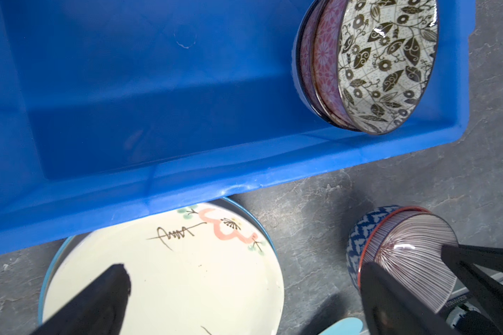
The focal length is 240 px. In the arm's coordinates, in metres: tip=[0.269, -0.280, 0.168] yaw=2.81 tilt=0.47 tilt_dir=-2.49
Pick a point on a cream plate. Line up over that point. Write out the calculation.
Cream plate: at (198, 258)
Where the gripper would land: (202, 199)
Offset right in the image ~ -0.002 m
Offset up in the image ~ -0.058 m
Image right, in the arm's axes = (cos(yaw), sin(yaw)) = (cos(2.81), sin(2.81)) = (-0.946, 0.326)
Image up, in the arm's axes = (-sin(yaw), cos(yaw)) = (-0.326, -0.946)
Move = offset right * image right + offset up * image up = -0.002 * (-0.946, 0.326) + (-0.058) * (-0.326, -0.946) = (0.021, 0.054) m
Target = tip + move = (0.269, -0.280) + (0.021, 0.054) = (0.290, -0.226) m
Length of the move = sqrt(0.021**2 + 0.054**2) = 0.058 m
Lined up to begin with (within 0.02 m)? 0.058 >= 0.02, so no
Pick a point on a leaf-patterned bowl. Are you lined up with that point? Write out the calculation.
Leaf-patterned bowl: at (386, 47)
Where the gripper would land: (202, 199)
Offset right in the image ~ 0.168 m
Offset up in the image ~ 0.121 m
Image right, in the arm's axes = (cos(yaw), sin(yaw)) = (cos(2.81), sin(2.81)) = (-0.946, 0.326)
Image up, in the arm's axes = (-sin(yaw), cos(yaw)) = (-0.326, -0.946)
Move = offset right * image right + offset up * image up = 0.168 * (-0.946, 0.326) + 0.121 * (-0.326, -0.946) = (-0.198, -0.060) m
Target = tip + move = (0.269, -0.280) + (-0.198, -0.060) = (0.071, -0.340) m
Length of the move = sqrt((-0.198)**2 + (-0.060)**2) = 0.207 m
Lined up (within 0.02 m)? 0.207 >= 0.02, so no
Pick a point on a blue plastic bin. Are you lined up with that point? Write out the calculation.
Blue plastic bin: at (97, 100)
Where the gripper would land: (202, 199)
Offset right in the image ~ -0.085 m
Offset up in the image ~ 0.077 m
Image right, in the arm's axes = (cos(yaw), sin(yaw)) = (cos(2.81), sin(2.81)) = (-0.946, 0.326)
Image up, in the arm's axes = (-sin(yaw), cos(yaw)) = (-0.326, -0.946)
Move = offset right * image right + offset up * image up = -0.085 * (-0.946, 0.326) + 0.077 * (-0.326, -0.946) = (0.055, -0.101) m
Target = tip + move = (0.269, -0.280) + (0.055, -0.101) = (0.324, -0.381) m
Length of the move = sqrt(0.055**2 + (-0.101)**2) = 0.115 m
Lined up (within 0.02 m)? 0.115 >= 0.02, so no
